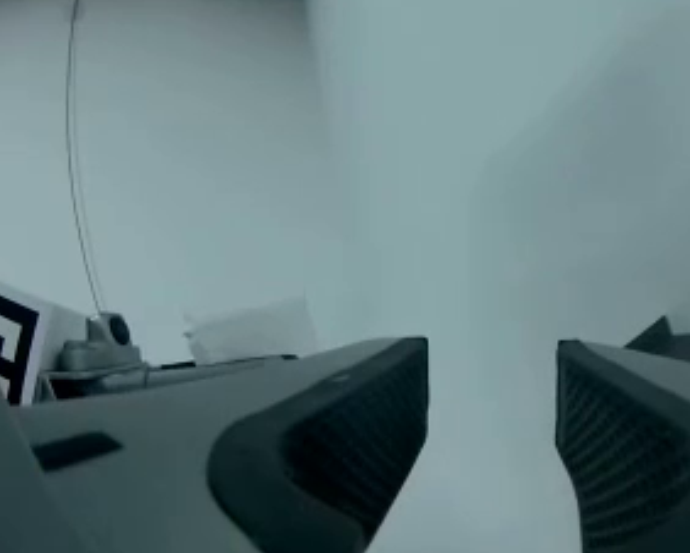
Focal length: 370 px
Operator: Which of pixel <412, 294> or pixel <216, 8> is the shorter distance from the camera?
Robot: pixel <412, 294>
Operator: What's the camera depth reading for pixel <218, 86>? No need to be exact.
Robot: 123 centimeters
Operator: Could you check if pixel <639, 434> is closer to the camera than 10 centimeters? Answer yes or no.
Robot: yes
Operator: which of pixel <348, 1> and pixel <595, 101> does the camera see from farther away
Robot: pixel <348, 1>
Operator: How far is it from pixel <216, 8> over to pixel <412, 294>? No need to be exact.
Robot: 136 centimeters
Operator: Tell me if pixel <351, 368> is beyond 6 centimeters from the camera. Answer yes or no.
Robot: yes
